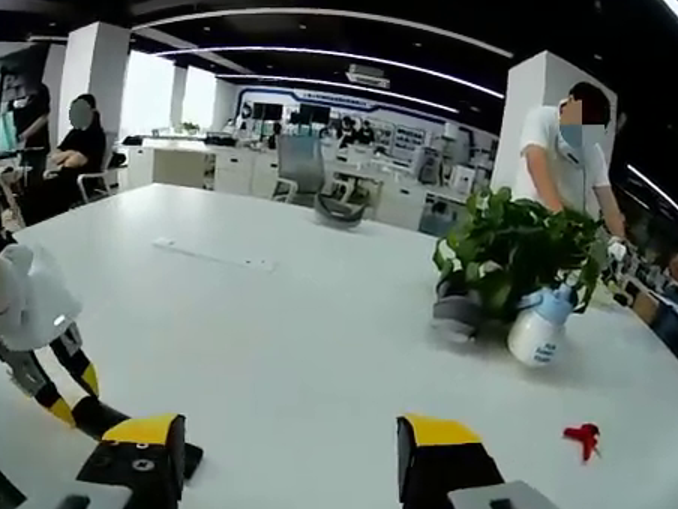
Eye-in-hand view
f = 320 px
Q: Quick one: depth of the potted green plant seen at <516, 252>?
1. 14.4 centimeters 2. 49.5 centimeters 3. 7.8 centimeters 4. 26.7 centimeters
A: 2
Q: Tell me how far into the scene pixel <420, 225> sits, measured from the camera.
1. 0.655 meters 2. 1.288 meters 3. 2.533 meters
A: 3
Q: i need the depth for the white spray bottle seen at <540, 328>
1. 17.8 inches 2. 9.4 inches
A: 1
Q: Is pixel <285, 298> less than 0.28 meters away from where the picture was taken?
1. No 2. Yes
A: 1
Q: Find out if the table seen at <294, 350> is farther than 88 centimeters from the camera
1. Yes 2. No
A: 2
